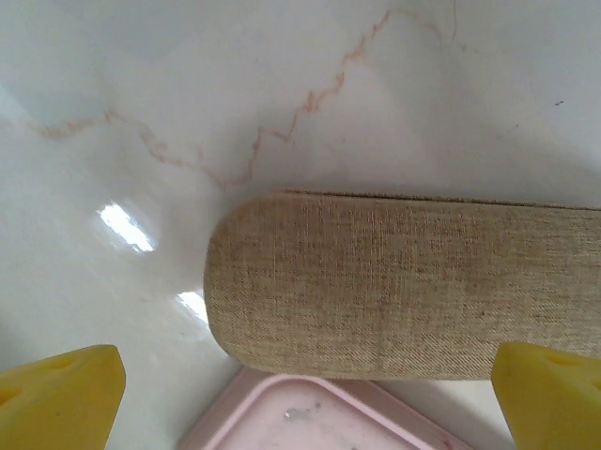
Question: which one is more distant pixel (359,141) or pixel (404,342)
Answer: Pixel (359,141).

Question: Report the depth value at pixel (171,56). [cm]
Answer: Around 12.4 cm.

Question: Find the depth of pixel (262,202). [cm]
Answer: Around 11.3 cm.

Question: how far away is pixel (118,25) from the camera in this shot
[cm]
Answer: Around 12.1 cm.

Question: Can you tell how far pixel (115,63) is from the camera (cm)?
Answer: Around 12.3 cm.

Question: Looking at this photo, what's the depth of pixel (38,111) (cm)?
Answer: Around 12.5 cm.

